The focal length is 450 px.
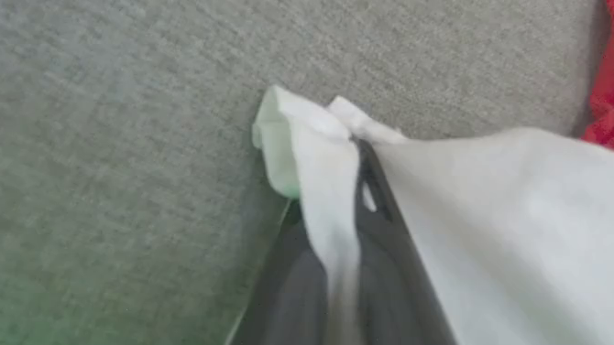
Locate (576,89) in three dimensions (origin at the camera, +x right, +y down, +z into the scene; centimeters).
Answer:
(7.6, -2.4, 12.3)

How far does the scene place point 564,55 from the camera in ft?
0.39

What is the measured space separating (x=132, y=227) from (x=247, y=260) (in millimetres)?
21

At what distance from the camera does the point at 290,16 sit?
90mm

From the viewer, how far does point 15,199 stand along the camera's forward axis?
74mm

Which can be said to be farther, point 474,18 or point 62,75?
point 474,18

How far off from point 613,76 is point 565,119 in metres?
0.03

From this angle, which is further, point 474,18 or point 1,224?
point 474,18

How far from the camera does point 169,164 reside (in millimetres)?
82

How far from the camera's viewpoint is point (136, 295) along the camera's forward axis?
0.264 feet

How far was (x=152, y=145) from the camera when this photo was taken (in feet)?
0.27

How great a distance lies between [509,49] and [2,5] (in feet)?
0.36

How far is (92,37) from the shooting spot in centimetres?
7.7

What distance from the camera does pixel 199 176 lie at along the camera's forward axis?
8.4 cm

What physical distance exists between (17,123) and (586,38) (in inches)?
5.56

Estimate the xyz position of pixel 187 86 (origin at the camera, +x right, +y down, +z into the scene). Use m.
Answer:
(-0.022, -0.016, 0.083)

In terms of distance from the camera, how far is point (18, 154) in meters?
0.07

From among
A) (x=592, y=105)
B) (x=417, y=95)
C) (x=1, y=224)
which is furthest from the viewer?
(x=592, y=105)

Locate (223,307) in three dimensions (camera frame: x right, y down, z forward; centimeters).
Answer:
(-1.5, 2.4, 8.5)

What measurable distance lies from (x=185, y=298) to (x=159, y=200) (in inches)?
0.71

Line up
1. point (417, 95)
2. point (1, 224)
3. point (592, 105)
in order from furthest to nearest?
point (592, 105), point (417, 95), point (1, 224)

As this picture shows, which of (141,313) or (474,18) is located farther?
(474,18)

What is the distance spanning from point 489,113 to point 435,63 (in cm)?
1.9
